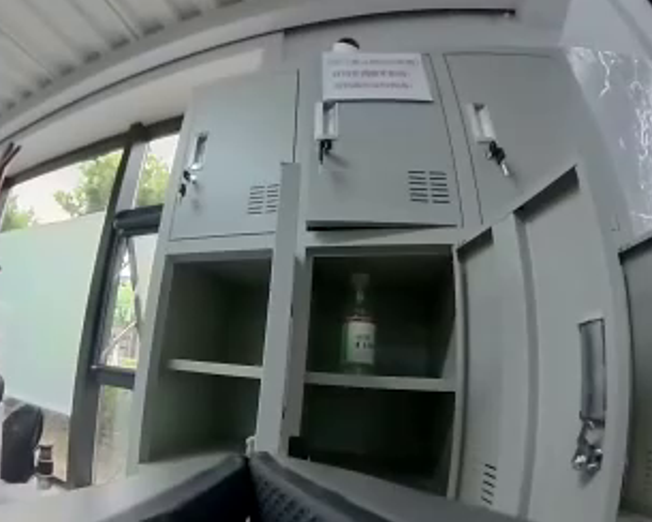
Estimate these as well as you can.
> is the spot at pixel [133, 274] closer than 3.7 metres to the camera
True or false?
true
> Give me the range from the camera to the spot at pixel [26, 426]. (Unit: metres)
From where the picture was taken, the spot at pixel [26, 426] is about 1.22 metres away.
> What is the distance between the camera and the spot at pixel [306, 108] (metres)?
The picture puts the spot at pixel [306, 108] at a depth of 0.68 metres.
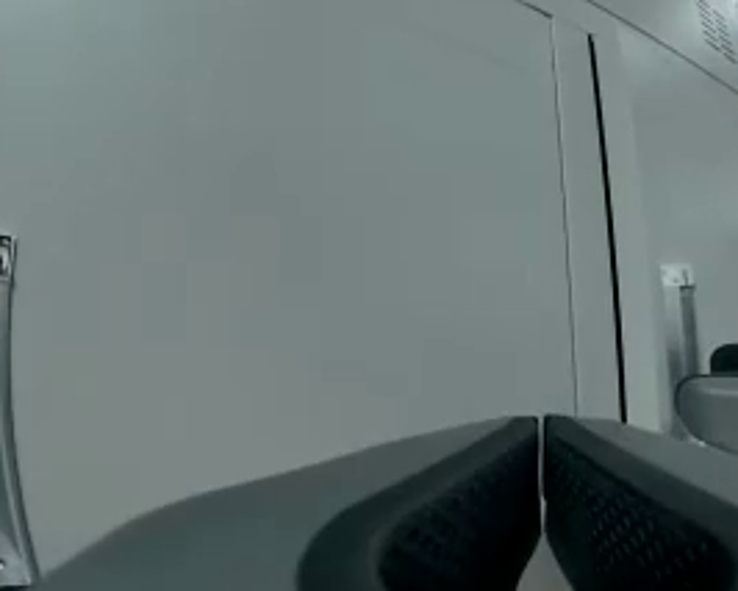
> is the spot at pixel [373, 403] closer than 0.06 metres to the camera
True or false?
false
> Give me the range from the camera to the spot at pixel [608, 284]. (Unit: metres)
From where the picture was taken, the spot at pixel [608, 284] is about 0.19 metres away.
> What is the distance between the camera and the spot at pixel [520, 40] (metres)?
The picture puts the spot at pixel [520, 40] at a depth of 0.18 metres.
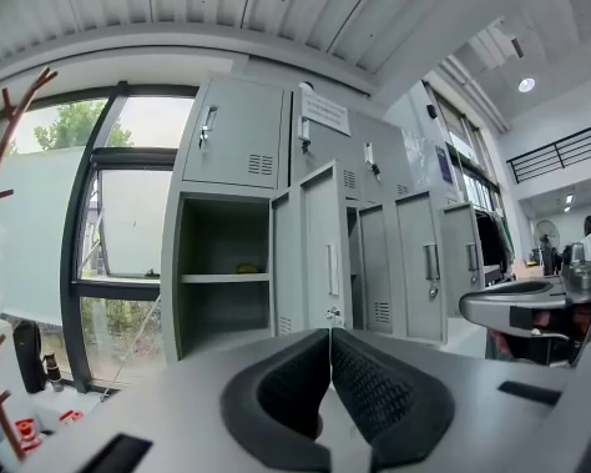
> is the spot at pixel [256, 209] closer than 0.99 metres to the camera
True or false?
true
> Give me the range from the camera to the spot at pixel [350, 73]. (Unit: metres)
From where the picture was taken, the spot at pixel [350, 73] is about 1.31 metres away.
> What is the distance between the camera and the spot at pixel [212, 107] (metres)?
The picture puts the spot at pixel [212, 107] at a depth of 0.53 metres.
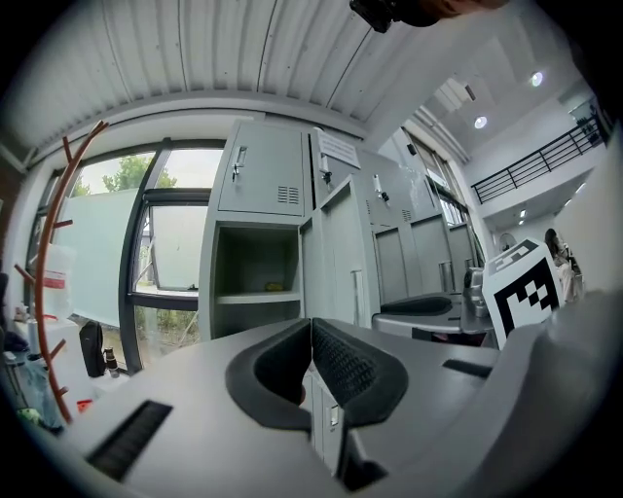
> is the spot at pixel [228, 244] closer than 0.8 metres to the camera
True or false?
true
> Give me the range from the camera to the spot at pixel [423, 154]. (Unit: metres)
From where the picture was taken, the spot at pixel [423, 154] is about 3.20 metres away.
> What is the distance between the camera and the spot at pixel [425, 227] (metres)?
The picture puts the spot at pixel [425, 227] at a depth of 0.40 metres.
